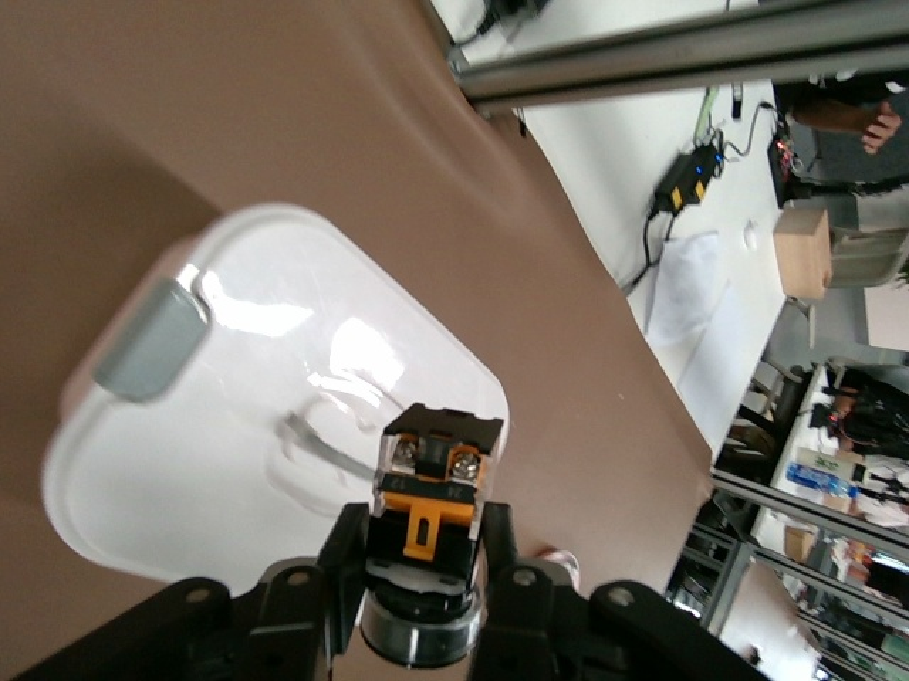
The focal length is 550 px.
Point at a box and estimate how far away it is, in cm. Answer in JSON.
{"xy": [803, 230], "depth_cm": 131.3}
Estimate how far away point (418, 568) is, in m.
0.137
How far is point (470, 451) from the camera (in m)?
0.146
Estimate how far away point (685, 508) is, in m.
1.267
